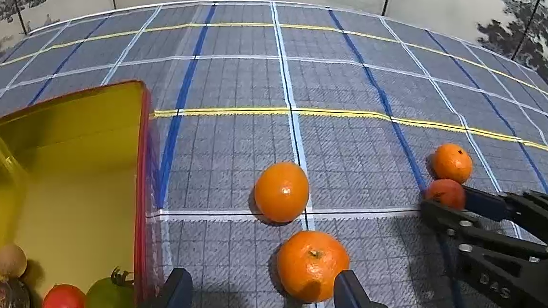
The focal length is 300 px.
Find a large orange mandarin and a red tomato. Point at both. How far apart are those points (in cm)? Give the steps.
Large orange mandarin: at (309, 261), depth ≈ 14.8 cm
Red tomato: at (63, 302), depth ≈ 12.8 cm
Gap in the image plane ≈ 13.5 cm
Depth gap = 14.8 - 12.8 = 2.0 cm
Distance = √(gap in the image plane² + depth gap²) = √(13.5² + 2.0²) = 13.6 cm
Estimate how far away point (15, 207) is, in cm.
18.9
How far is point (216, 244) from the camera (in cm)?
18.6
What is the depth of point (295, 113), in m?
0.264
